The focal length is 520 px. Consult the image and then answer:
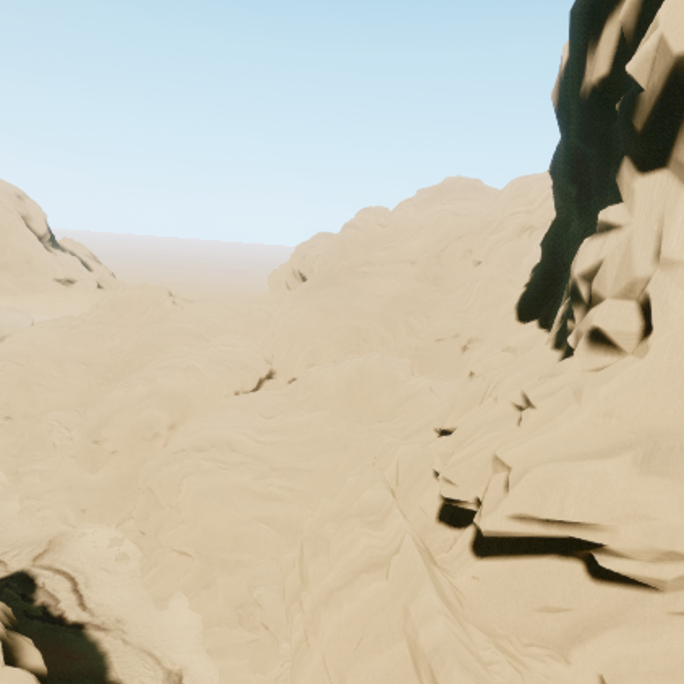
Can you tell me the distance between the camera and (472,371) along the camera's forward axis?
16.6 meters

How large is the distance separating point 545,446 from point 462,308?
3407cm

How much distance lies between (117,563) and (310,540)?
28046 millimetres

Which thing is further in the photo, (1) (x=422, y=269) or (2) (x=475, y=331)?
(1) (x=422, y=269)

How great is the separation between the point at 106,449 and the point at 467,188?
44.0 m

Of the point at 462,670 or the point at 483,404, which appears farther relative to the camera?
the point at 483,404

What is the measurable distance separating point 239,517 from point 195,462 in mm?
4537

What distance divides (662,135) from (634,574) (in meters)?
6.80

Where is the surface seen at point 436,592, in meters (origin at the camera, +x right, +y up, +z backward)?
(1.67, -4.42, -8.76)

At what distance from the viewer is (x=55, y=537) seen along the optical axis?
1420 inches

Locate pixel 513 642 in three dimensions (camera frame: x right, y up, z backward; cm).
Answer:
(308, -543, -891)

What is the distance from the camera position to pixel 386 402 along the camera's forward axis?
32152mm

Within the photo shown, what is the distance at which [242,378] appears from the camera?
127 ft

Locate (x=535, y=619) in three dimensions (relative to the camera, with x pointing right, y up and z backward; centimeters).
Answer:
(350, -503, -898)

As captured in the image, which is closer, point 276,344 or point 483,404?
point 483,404

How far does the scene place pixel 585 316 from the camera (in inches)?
401

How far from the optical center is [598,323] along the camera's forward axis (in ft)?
30.6

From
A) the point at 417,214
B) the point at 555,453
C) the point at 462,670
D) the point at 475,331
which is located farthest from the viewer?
the point at 417,214

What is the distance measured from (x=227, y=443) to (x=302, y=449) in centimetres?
463

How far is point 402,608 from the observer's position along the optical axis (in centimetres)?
929

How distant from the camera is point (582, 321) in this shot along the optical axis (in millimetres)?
10292

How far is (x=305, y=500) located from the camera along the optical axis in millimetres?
29241

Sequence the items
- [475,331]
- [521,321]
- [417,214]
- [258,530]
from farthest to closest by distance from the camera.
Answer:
[417,214], [475,331], [258,530], [521,321]
